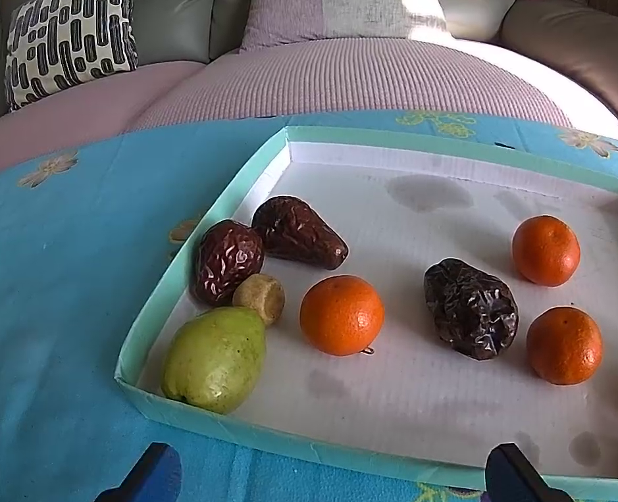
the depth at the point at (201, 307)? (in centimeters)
The point at (201, 307) sits about 20.3 cm away.
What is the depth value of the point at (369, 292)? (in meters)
Depth: 0.165 m.
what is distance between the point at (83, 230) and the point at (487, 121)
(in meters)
Roughly 0.391 m in a straight line.
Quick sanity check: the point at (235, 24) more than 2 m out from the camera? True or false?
false
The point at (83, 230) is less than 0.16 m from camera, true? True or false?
false
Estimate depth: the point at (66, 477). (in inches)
It's about 5.4 in away.
